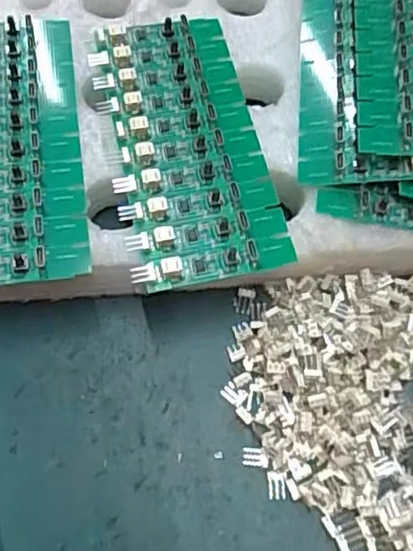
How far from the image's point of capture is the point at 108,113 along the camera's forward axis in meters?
0.286

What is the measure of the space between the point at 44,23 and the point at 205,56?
8.2 cm

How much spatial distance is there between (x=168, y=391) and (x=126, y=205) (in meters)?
0.080

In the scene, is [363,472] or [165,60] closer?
[363,472]

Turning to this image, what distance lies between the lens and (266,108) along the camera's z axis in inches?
11.81

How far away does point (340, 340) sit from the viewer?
27.4 centimetres

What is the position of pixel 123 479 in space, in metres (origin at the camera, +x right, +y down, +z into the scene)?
(-0.033, 0.081, 0.259)

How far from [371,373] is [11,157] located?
178 millimetres

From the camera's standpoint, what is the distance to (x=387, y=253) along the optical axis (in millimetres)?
278

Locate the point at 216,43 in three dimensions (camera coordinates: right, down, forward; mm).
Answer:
(5, -115, 311)

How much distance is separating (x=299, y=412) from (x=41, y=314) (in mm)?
120

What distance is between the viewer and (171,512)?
0.255 m

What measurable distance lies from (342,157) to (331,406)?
10.5 cm

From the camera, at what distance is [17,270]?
9.87 inches

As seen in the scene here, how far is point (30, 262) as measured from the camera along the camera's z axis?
0.823 ft

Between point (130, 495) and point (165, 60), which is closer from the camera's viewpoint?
point (130, 495)

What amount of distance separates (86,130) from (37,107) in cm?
2.5

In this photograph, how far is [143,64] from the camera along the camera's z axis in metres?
0.300

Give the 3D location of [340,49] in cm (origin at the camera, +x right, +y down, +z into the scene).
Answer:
(6.4, -10.7, 30.1)

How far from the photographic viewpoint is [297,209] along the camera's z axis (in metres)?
0.280
